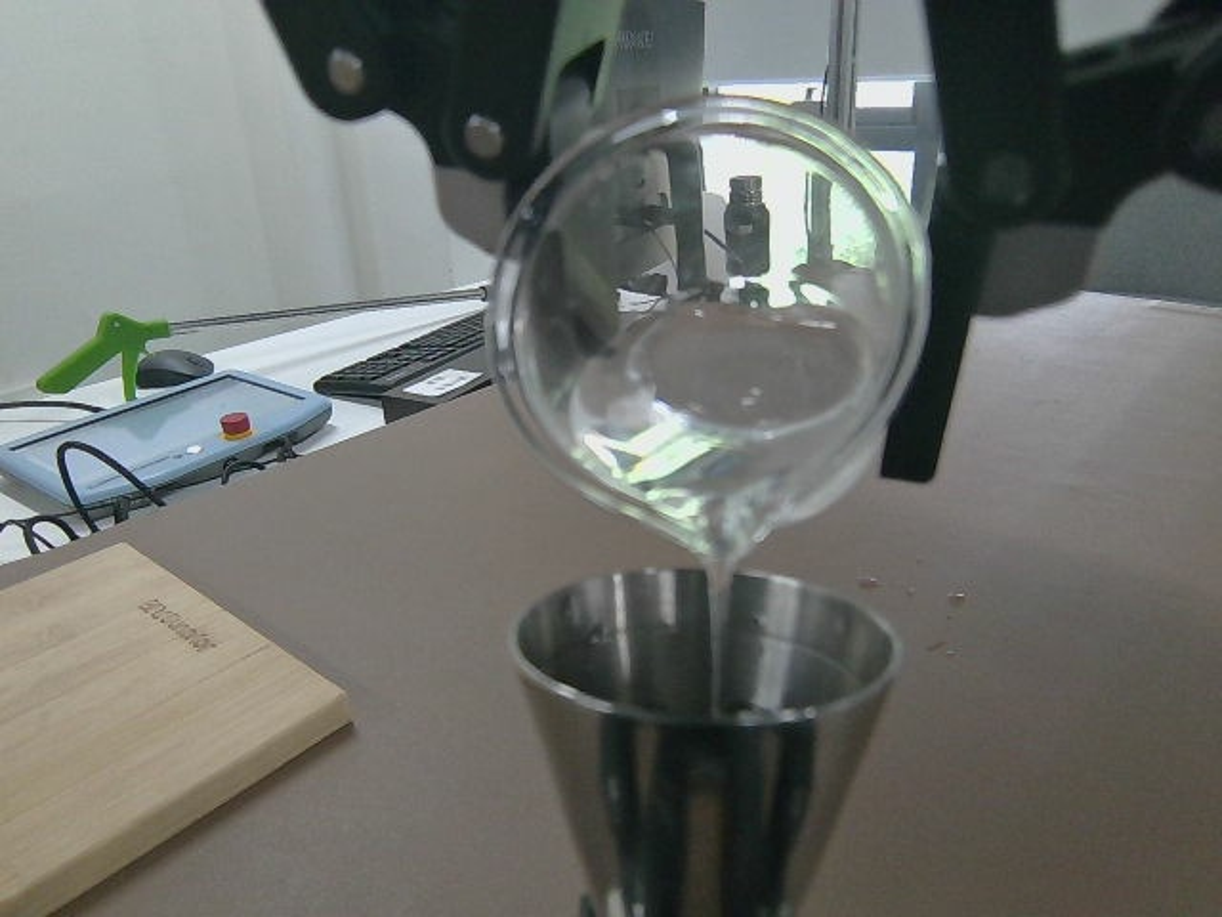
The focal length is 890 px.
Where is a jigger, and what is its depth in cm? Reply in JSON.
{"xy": [705, 746], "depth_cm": 8.8}
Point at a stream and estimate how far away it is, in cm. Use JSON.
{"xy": [716, 585], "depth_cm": 12.4}
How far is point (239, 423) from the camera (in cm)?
93.8
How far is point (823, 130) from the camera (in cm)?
10.4
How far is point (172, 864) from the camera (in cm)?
34.4
